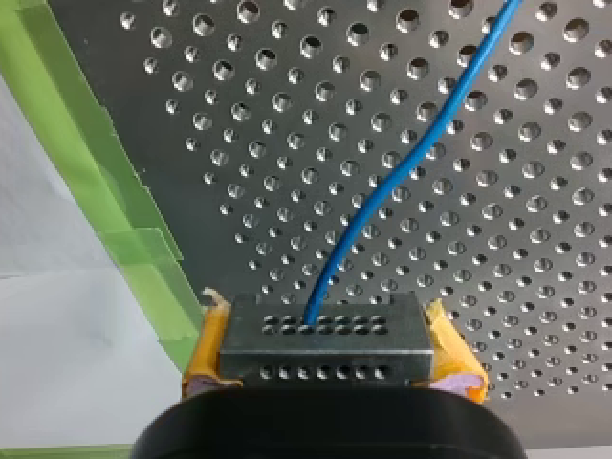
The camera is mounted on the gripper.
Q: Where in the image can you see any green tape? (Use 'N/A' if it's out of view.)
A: (87, 152)
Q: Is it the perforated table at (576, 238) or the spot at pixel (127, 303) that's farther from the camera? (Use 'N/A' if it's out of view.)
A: the spot at pixel (127, 303)
